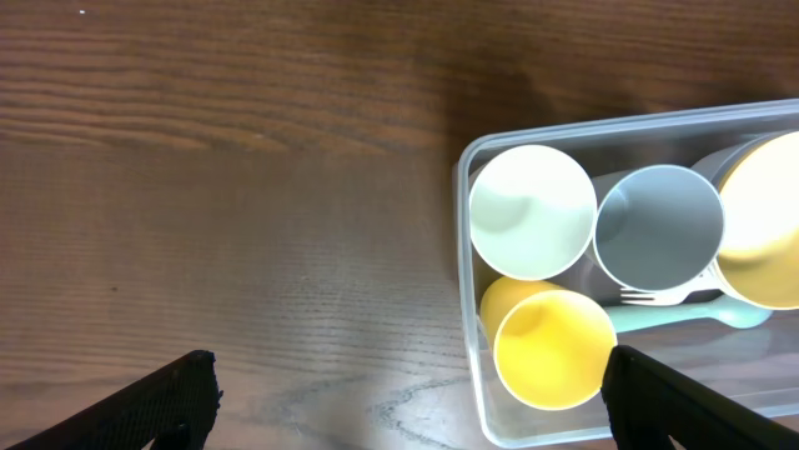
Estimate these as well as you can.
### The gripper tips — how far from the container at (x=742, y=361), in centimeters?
40.1 cm

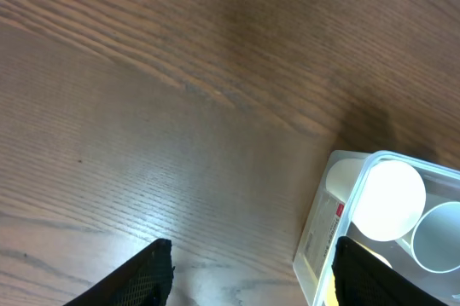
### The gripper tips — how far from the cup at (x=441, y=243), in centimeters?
30.2 cm

